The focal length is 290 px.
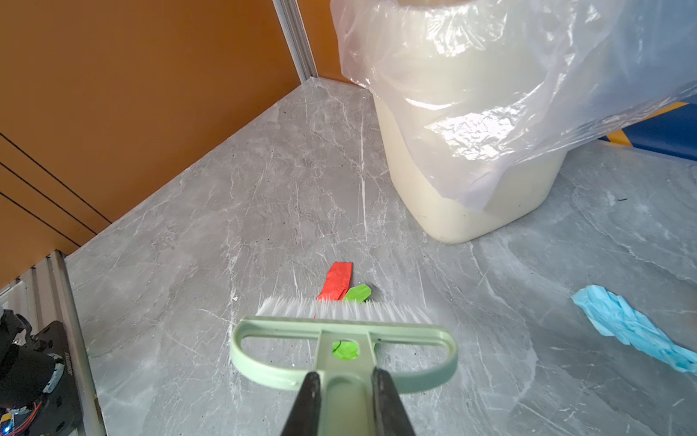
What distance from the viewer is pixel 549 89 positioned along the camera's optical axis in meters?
0.180

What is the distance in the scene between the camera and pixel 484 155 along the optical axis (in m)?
0.210

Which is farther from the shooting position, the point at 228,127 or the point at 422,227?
the point at 228,127

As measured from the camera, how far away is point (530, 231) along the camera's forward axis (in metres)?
0.370

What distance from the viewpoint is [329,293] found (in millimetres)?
369

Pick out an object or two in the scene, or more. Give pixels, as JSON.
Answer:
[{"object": "matching brush", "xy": [390, 328]}]

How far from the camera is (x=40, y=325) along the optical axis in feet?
1.572

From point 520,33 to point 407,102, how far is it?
0.081 metres

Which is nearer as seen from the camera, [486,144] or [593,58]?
[593,58]

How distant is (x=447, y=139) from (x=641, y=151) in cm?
38.2

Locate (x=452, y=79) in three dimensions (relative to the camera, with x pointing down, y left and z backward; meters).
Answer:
(-0.087, -0.070, -0.196)

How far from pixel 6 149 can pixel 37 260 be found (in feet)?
0.714

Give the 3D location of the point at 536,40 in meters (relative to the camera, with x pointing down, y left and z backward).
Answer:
(-0.099, -0.112, -0.173)

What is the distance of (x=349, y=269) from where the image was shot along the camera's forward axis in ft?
1.289

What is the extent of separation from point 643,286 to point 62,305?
2.721 feet

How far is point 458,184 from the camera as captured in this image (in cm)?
25.8

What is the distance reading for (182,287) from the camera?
456 millimetres

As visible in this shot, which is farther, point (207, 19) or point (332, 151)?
point (207, 19)
